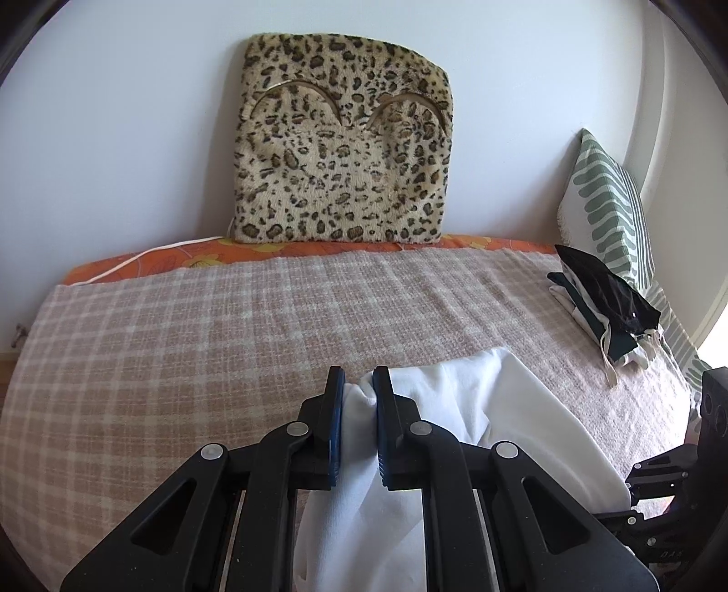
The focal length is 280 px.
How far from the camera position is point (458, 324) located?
1.059 feet

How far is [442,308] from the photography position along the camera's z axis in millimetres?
340

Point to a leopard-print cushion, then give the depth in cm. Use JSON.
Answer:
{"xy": [341, 160], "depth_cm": 39.7}

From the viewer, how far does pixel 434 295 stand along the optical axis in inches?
14.14

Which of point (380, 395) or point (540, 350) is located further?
point (540, 350)

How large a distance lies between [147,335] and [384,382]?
10.65 inches

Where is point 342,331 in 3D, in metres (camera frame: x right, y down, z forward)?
(-0.017, 0.031, 0.288)

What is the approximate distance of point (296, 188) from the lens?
39.4 cm

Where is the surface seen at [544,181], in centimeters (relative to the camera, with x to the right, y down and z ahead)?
(55.1, -35.5, 64.1)

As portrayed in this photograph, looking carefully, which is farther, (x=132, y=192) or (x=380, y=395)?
(x=132, y=192)

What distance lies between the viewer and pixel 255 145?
345mm

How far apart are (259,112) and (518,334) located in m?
0.48

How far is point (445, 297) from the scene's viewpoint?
35.8 cm

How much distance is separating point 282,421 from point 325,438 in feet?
0.50

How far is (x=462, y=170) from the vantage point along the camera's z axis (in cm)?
55.0

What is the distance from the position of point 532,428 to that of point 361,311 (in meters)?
0.22

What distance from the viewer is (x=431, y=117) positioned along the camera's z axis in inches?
15.18

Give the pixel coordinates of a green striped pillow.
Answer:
(605, 205)

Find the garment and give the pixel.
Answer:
(478, 401)

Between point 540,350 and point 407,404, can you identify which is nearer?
point 407,404
